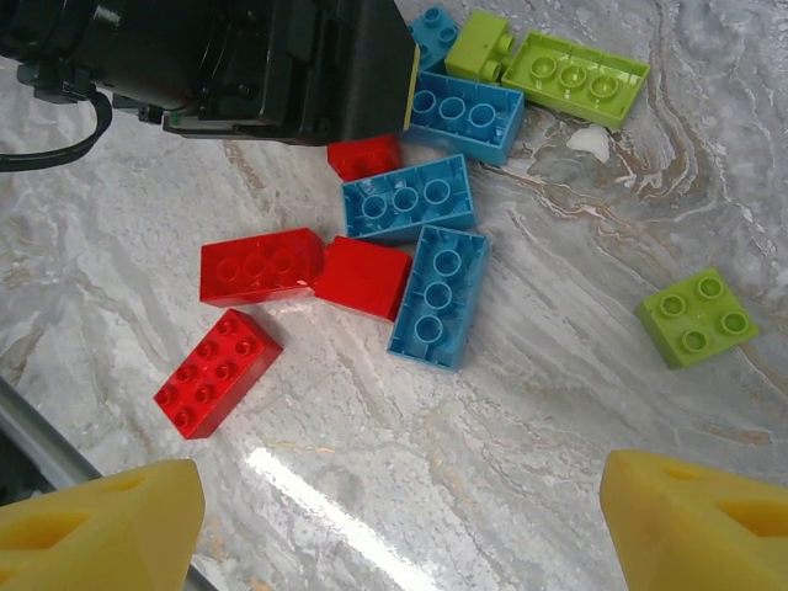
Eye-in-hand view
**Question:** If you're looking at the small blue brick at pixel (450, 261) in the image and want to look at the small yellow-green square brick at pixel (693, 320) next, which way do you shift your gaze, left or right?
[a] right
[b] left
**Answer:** [a] right

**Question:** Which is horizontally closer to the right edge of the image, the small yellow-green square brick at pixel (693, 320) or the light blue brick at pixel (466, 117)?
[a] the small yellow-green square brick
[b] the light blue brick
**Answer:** [a] the small yellow-green square brick

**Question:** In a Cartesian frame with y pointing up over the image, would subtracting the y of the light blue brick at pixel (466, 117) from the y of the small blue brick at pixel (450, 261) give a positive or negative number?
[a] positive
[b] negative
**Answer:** [b] negative

